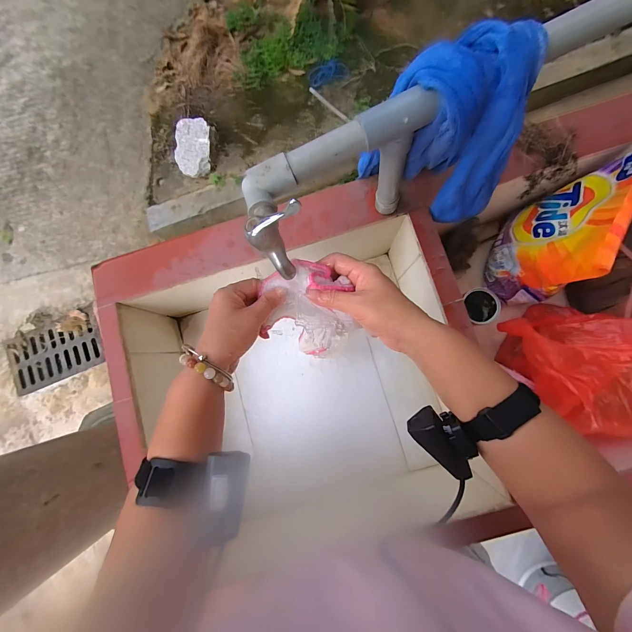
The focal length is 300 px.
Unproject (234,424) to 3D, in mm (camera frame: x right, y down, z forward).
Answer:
(-171, 227, 623)

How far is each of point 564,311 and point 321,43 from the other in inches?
62.16

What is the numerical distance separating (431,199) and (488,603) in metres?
0.481

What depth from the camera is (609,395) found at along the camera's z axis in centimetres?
42.8

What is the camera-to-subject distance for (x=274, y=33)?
55.85 inches

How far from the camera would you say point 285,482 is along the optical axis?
597 mm

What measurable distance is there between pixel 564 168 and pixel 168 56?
5.651ft

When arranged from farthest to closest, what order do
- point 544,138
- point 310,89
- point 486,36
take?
1. point 310,89
2. point 544,138
3. point 486,36

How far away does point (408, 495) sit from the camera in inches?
23.85

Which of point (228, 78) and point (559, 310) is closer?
point (559, 310)

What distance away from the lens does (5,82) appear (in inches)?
53.95

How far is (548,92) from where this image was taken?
56.71 inches

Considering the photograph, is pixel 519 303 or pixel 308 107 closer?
pixel 519 303

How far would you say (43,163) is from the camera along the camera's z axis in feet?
4.636

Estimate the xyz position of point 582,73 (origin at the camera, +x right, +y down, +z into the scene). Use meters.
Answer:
(1.227, -1.117, 1.372)

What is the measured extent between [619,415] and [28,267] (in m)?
2.055

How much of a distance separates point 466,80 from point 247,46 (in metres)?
1.607

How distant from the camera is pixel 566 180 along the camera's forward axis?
0.514m

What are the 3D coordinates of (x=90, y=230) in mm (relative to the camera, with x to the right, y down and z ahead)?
(-1085, -413, 1431)

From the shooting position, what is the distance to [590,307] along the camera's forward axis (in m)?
0.564

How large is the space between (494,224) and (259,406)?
24.72 inches

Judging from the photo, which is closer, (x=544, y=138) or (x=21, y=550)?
(x=544, y=138)

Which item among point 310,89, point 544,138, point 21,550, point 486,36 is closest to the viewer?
point 486,36
